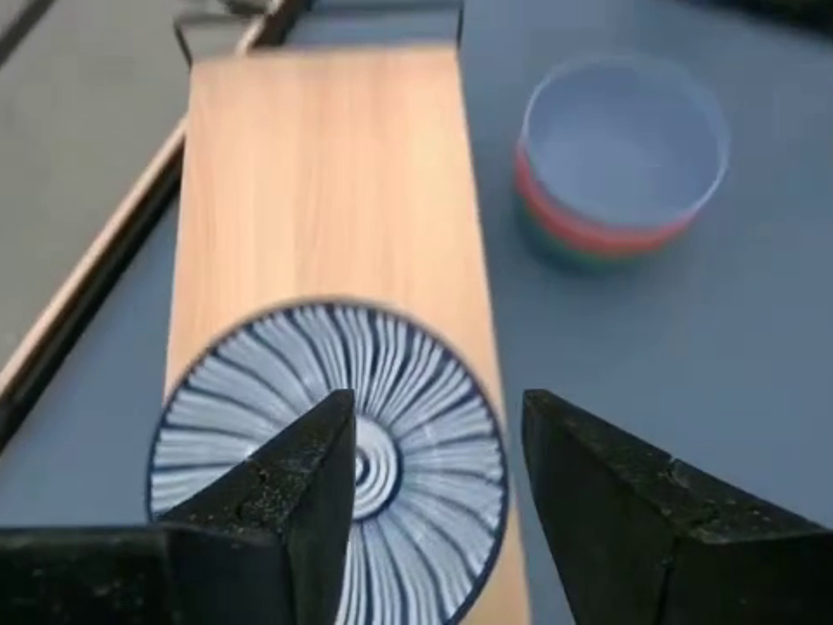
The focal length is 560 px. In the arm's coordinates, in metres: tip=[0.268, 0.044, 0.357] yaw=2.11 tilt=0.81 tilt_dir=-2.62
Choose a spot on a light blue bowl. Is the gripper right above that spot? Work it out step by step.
Light blue bowl: pixel (623, 124)
Where the gripper would land: (394, 549)
Error right in the picture: about 0.191 m
Error up in the picture: about 0.321 m
Picture right, in the arm's axes = (cos(yaw), sin(yaw)) = (cos(2.11), sin(2.11)) = (-0.513, 0.858)
Picture up, in the arm's axes = (-sin(yaw), cos(yaw)) = (-0.858, -0.513)
Move = error right * picture right + error up * picture up = 0.191 * (-0.513, 0.858) + 0.321 * (-0.858, -0.513) = (-0.373, -0.001) m
New position = tip + move = (0.268, 0.044) + (-0.373, -0.001) = (-0.105, 0.043) m
Length of the move = sqrt((-0.373)^2 + (-0.001)^2) = 0.373 m
Lined up (within 0.02 m)? 0.373 >= 0.02, so no
